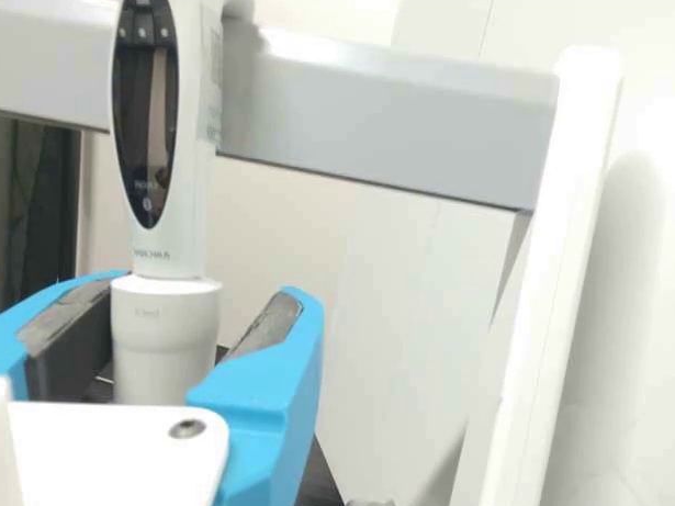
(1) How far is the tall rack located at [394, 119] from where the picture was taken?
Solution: Roughly 177 millimeters
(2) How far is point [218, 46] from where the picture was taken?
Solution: Roughly 159 millimeters
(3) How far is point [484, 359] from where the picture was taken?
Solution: Roughly 189 millimeters
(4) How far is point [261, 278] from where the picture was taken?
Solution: Roughly 1008 millimeters
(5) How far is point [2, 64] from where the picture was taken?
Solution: Roughly 194 millimeters
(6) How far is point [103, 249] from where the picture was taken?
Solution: Roughly 1022 millimeters
